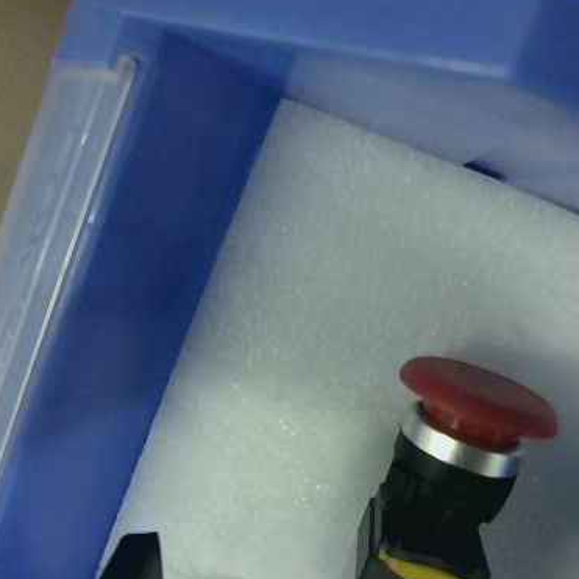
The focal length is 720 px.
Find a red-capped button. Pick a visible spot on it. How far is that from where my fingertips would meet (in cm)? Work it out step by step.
Where the fingertips would meet: at (376, 547), depth ≈ 16.0 cm
Red-capped button: at (470, 403), depth ≈ 15.8 cm
Ahead = object depth - fingertip depth = 15.8 - 16.0 = -0.2 cm
Right of the fingertips ≈ 2.0 cm
Down from the fingertips ≈ -3.2 cm
Distance = sqrt(ahead^2 + right^2 + down^2) = sqrt((-0.2)^2 + 2.0^2 + (-3.2)^2) = 3.8 cm
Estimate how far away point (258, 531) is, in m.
0.204
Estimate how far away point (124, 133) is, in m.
0.154
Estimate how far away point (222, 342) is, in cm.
19.8
